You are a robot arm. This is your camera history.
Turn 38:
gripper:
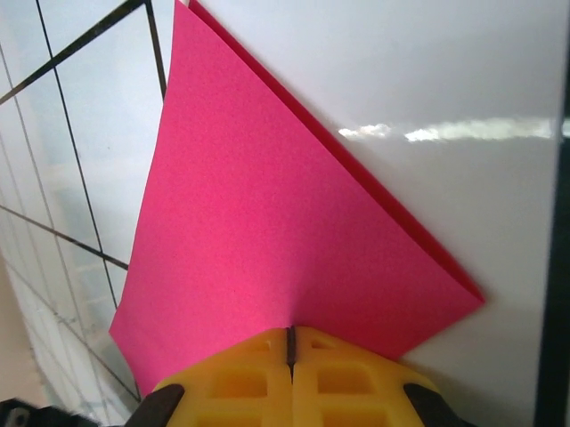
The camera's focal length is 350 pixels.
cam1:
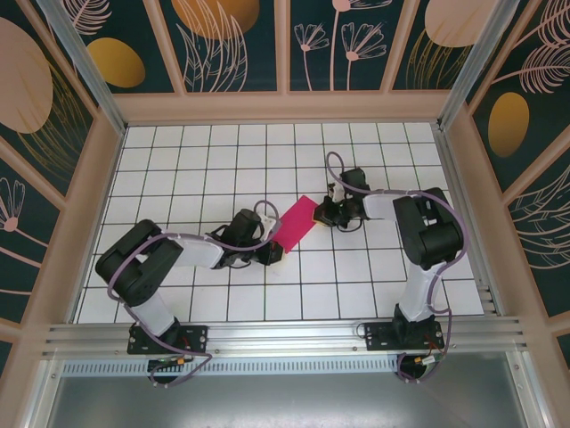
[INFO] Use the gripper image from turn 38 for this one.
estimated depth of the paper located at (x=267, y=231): 90 mm.
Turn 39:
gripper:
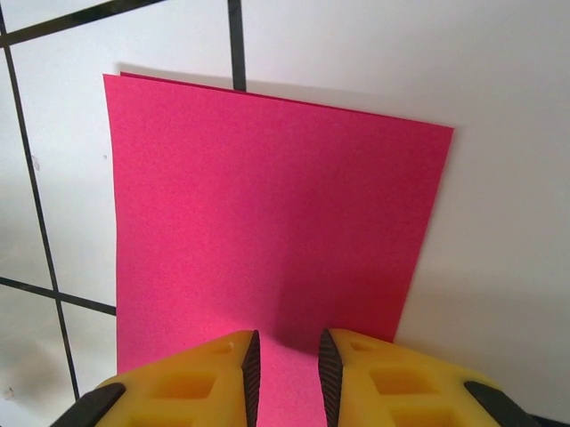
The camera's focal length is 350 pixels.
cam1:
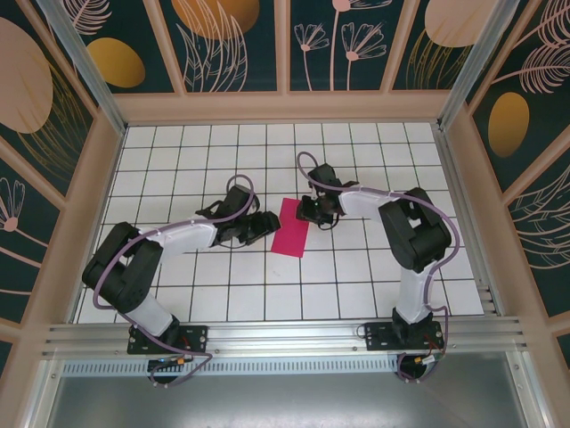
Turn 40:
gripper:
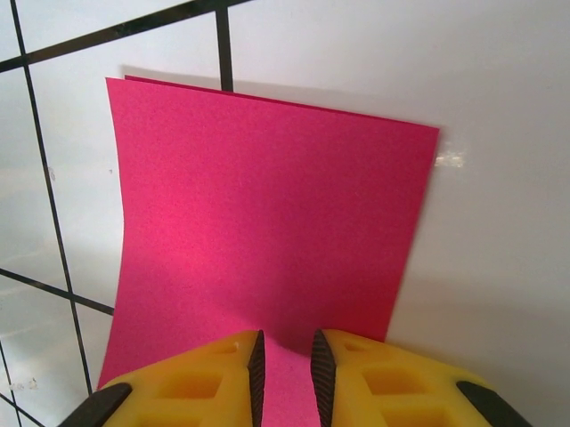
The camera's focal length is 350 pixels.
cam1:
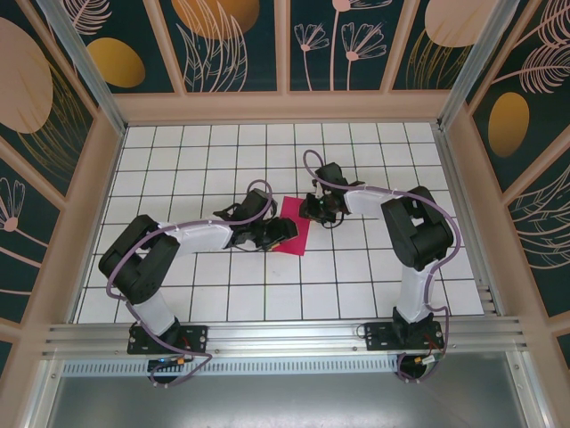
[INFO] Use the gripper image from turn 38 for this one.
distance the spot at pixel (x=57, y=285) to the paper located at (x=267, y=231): 301 mm.
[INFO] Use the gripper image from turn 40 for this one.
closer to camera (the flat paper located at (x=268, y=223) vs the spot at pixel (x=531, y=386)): The spot at pixel (x=531, y=386).
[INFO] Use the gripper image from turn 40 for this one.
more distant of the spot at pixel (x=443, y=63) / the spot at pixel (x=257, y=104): The spot at pixel (x=257, y=104).
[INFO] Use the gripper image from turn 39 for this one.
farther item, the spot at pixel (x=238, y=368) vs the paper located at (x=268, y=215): The paper located at (x=268, y=215).
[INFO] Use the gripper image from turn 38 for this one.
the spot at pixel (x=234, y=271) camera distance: 105 mm.
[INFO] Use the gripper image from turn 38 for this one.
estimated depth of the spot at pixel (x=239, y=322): 111 mm.
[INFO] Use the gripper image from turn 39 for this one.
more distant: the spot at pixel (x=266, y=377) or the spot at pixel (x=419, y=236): The spot at pixel (x=266, y=377).
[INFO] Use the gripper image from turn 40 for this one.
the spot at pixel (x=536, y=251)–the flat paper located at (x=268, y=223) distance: 58 mm.
